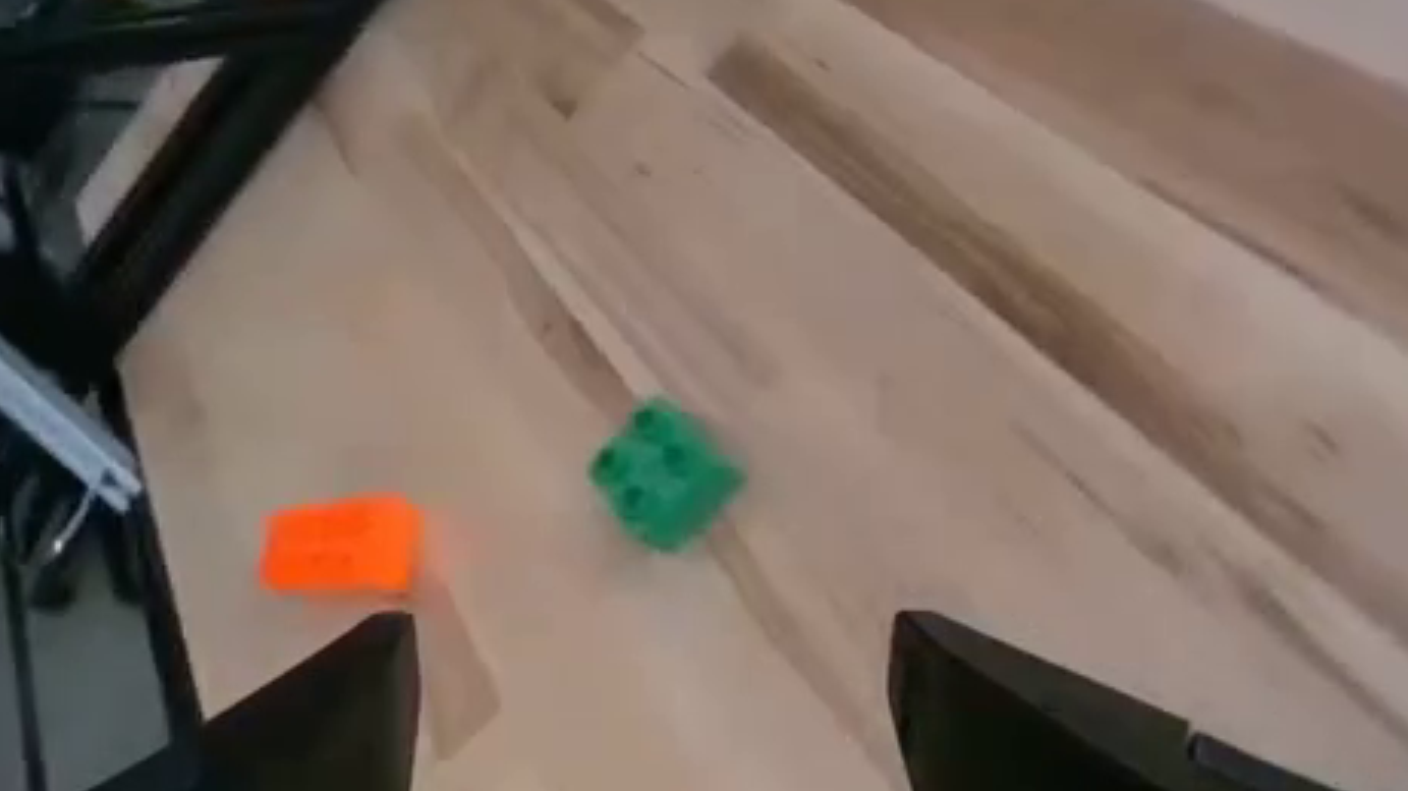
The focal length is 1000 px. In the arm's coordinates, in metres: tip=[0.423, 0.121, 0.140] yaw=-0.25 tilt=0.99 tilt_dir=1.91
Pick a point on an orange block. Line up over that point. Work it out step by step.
Orange block: at (340, 542)
Spot straight below the gripper: (1060, 779)
Offset right in the picture ≈ -0.221 m
Offset up in the picture ≈ 0.096 m
Picture right, in the arm's axes = (cos(yaw), sin(yaw)) = (cos(-0.25), sin(-0.25)) = (0.969, -0.247)
Picture up, in the arm's axes = (-sin(yaw), cos(yaw)) = (0.247, 0.969)
Move = offset right × picture right + offset up × picture up = -0.221 × (0.969, -0.247) + 0.096 × (0.247, 0.969) = (-0.190, 0.148) m
New position = tip + move = (0.423, 0.121) + (-0.190, 0.148) = (0.233, 0.269) m
Distance to move = √((-0.190)² + 0.148²) = 0.241 m
Already lined up (within 0.02 m)? 0.241 ≥ 0.02, so no
